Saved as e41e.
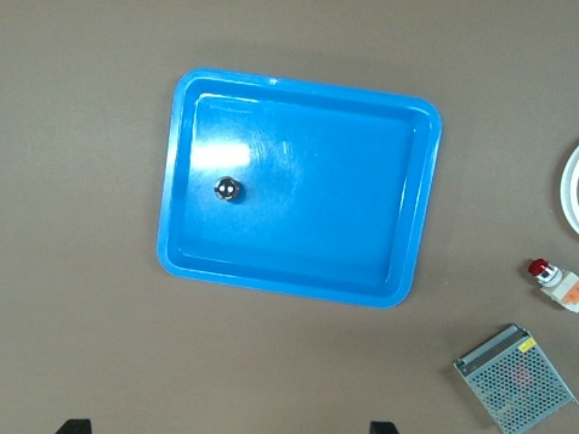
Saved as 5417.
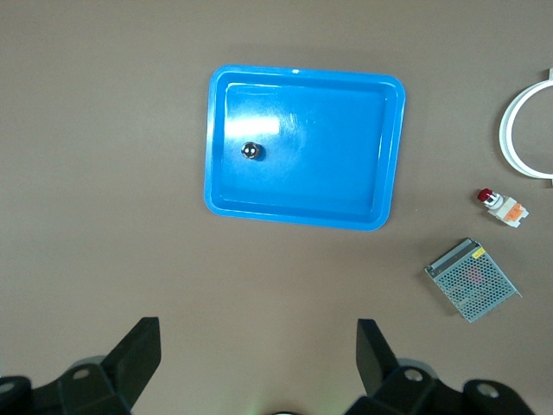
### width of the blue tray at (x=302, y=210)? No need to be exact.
Around 0.34 m across.

